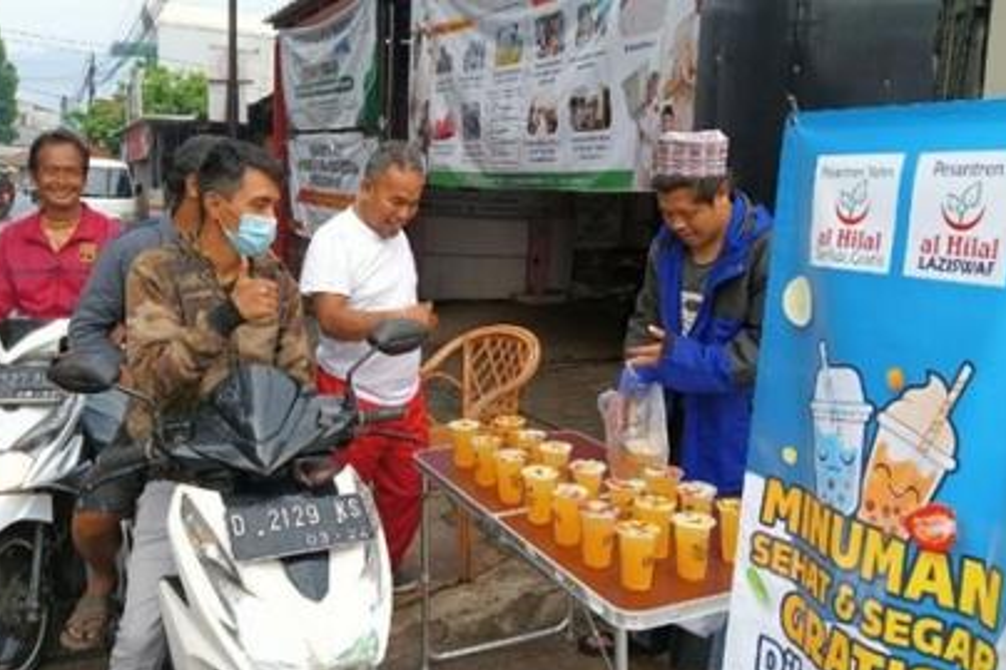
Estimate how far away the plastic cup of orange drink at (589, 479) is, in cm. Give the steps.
Edge pixels: (568, 469), (606, 469)
True span ≈ 9.8 cm
Span in pixels = 606 - 568 = 38 px
Focal length ≈ 940 px
Distance from the camera = focal length * true span / span in pixels = 940 * 9.8 / 38 = 242.4 cm
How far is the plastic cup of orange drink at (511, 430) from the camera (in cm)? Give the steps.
Edge pixels: (490, 425), (526, 425)
True span ≈ 10.9 cm
Span in pixels = 526 - 490 = 36 px
Distance from the camera = focal length * true span / span in pixels = 940 * 10.9 / 36 = 284.6 cm
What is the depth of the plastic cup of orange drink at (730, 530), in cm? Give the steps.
Edge pixels: (728, 497), (728, 564)
True span ≈ 15.1 cm
Span in pixels = 564 - 497 = 67 px
Distance from the camera = focal length * true span / span in pixels = 940 * 15.1 / 67 = 211.9 cm
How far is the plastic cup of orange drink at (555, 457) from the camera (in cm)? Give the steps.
Edge pixels: (537, 454), (571, 454)
True span ≈ 9.5 cm
Span in pixels = 571 - 537 = 34 px
Distance from the camera = focal length * true span / span in pixels = 940 * 9.5 / 34 = 262.6 cm
